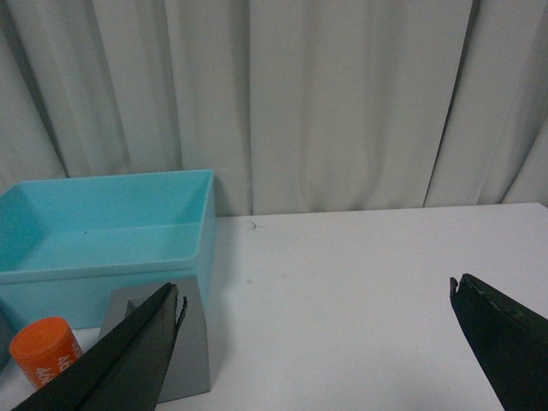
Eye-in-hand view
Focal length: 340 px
**Question:** How far must the fingertips go to be at the orange cylinder at pixel <44, 348>? I need it in cm. Round it.
**Answer:** ~30 centimetres

